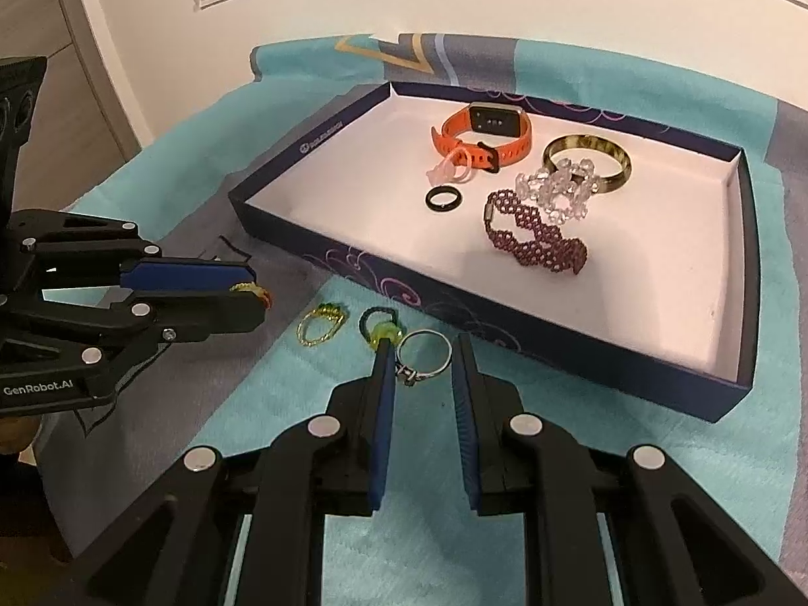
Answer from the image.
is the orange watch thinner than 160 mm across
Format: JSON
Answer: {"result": true}
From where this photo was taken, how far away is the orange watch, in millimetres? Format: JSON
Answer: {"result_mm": 289}
